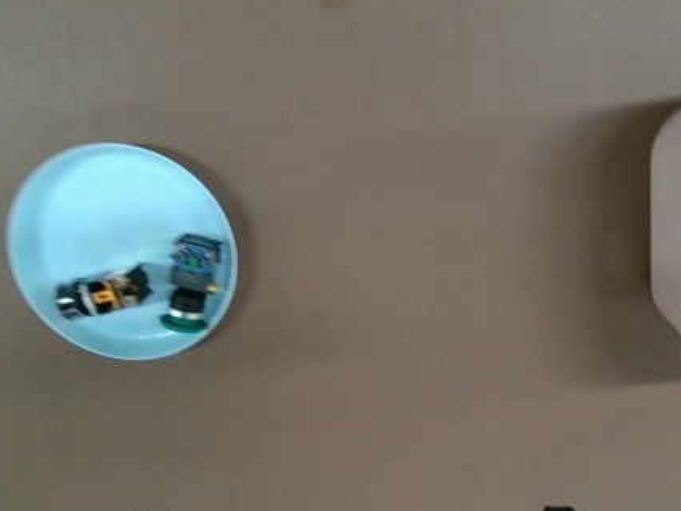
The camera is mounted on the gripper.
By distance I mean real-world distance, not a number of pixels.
Any idea how far pixel (x=590, y=502) is from pixel (x=199, y=368)?
Roughly 39.9cm
Say the depth of pixel (x=590, y=502).
Roughly 58.4cm
So which is further, pixel (x=611, y=44) or pixel (x=199, y=368)?
Pixel (x=199, y=368)
